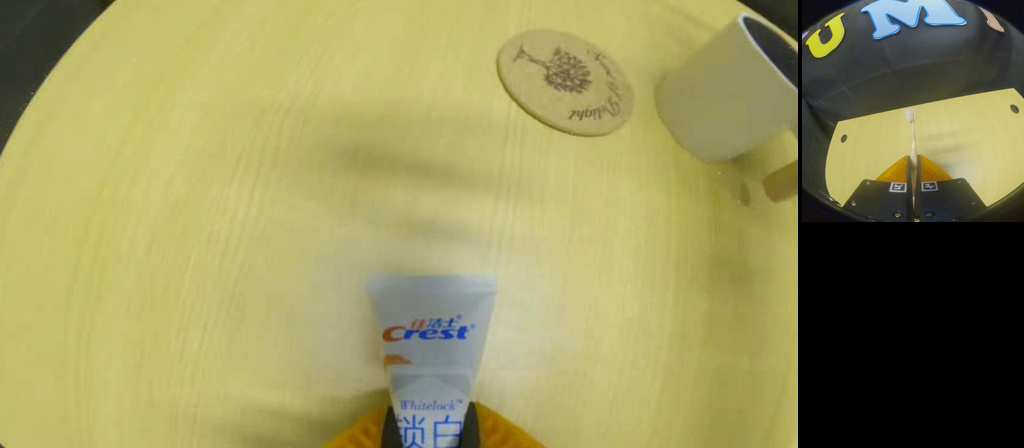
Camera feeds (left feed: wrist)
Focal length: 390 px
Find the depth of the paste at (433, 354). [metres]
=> 0.128
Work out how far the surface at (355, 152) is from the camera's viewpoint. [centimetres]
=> 19.9
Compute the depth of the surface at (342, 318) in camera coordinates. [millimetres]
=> 177
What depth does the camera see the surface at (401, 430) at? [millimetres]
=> 115
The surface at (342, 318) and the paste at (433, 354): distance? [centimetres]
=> 6.3
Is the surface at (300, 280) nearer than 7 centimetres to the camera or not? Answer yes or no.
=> no
